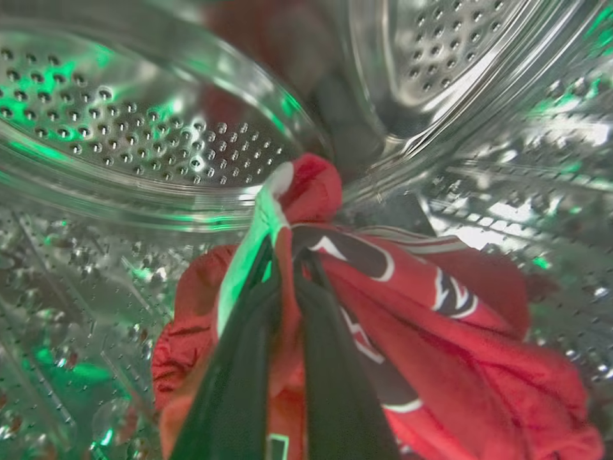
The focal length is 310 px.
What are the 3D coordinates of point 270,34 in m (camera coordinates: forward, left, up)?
(0.249, 0.029, 0.159)

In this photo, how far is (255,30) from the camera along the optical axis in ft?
0.805

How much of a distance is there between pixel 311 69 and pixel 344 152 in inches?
3.94

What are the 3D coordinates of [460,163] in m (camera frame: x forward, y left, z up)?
(0.305, -0.148, 0.064)

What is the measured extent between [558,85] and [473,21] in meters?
0.088

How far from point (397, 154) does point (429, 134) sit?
37mm

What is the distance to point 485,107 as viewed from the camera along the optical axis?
0.301 metres

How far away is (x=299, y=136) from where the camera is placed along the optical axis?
1.090ft

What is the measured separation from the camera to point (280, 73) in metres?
0.279

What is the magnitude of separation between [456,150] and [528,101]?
6.9 centimetres

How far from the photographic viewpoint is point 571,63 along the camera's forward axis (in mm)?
249

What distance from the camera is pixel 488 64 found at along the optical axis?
28.7cm

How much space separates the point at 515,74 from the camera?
0.891 feet

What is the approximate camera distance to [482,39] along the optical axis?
0.269 metres
